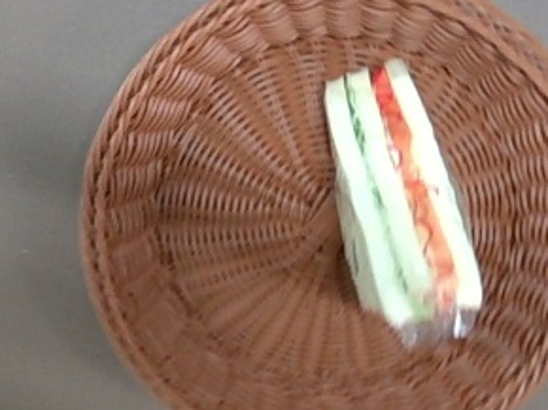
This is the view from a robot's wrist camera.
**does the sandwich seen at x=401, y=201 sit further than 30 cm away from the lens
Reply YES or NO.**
YES

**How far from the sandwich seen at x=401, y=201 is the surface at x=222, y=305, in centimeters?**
about 15.1 cm

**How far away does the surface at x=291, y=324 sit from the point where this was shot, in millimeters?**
about 467 mm

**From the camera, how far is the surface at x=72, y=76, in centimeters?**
about 44.6 cm

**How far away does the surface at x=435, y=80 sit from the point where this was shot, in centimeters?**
about 43.5 cm

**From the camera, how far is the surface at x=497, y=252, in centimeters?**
about 46.0 cm

